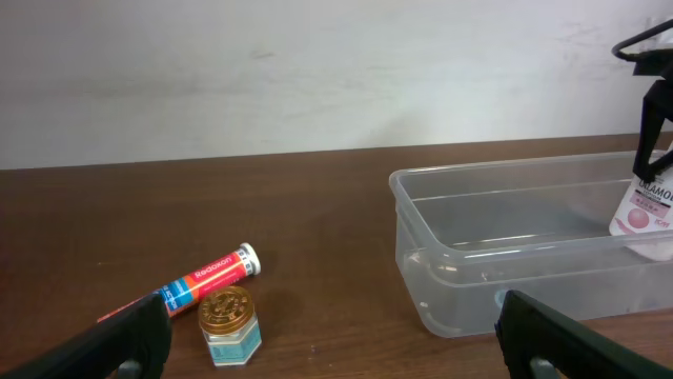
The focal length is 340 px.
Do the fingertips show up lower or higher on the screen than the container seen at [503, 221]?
lower

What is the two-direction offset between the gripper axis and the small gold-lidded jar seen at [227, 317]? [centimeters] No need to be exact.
left 8 centimeters; down 13 centimeters

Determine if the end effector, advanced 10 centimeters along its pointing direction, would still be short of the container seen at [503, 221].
yes

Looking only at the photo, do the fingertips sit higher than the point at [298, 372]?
yes

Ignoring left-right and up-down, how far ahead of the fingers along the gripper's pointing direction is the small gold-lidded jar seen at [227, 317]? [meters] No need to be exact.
about 0.12 meters

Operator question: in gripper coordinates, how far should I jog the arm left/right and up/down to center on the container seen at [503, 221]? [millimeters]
right 182 millimeters; down 124 millimeters

